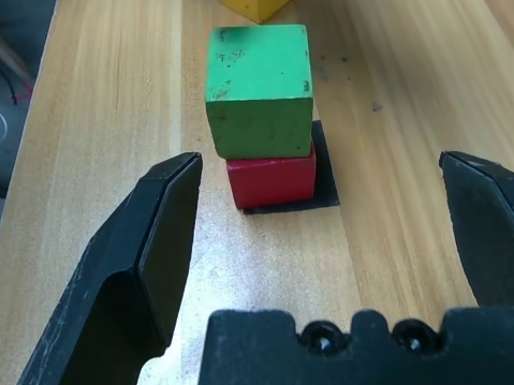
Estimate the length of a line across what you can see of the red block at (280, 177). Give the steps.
Real span ≈ 3.9 cm
Edge pixels: (231, 186), (315, 171)
Span in the image = sqrt((315 - 231)^2 + (186 - 171)^2) = 85 px
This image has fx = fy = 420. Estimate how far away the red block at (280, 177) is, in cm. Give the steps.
Distance from the camera = focal length * real span / span in the image = 420 * 3.9 / 85 = 19.3 cm
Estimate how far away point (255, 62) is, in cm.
16.0
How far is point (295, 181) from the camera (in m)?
0.195
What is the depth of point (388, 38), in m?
0.279
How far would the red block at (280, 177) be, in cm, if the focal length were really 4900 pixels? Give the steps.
Distance from the camera = focal length * real span / span in the image = 4900 * 3.9 / 85 = 224.8 cm
